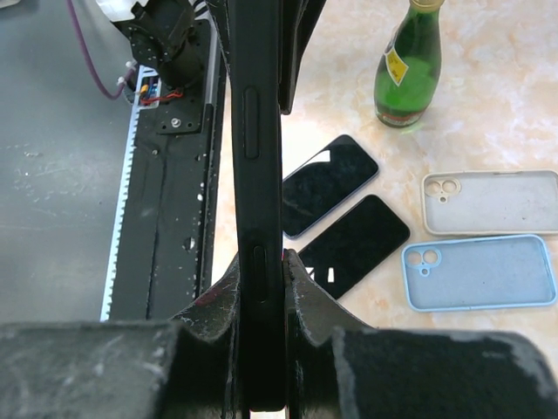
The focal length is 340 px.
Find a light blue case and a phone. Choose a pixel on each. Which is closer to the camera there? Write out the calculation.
Light blue case: at (483, 272), depth: about 37.4 cm
Phone: at (342, 168), depth: about 43.5 cm
Compare the depths: 37.4 < 43.5
Closer: light blue case
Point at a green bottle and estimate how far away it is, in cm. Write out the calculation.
Pixel: (410, 67)
Edge pixels: (382, 56), (440, 68)
Span in the image = sqrt((440 - 382)^2 + (68 - 56)^2) = 59 px
Physical span: about 6.1 cm
Distance from the camera = focal length * physical span / span in the image = 340 * 6.1 / 59 = 35.2 cm
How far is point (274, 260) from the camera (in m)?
0.095
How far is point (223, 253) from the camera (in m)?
0.441
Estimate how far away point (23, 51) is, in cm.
60.4
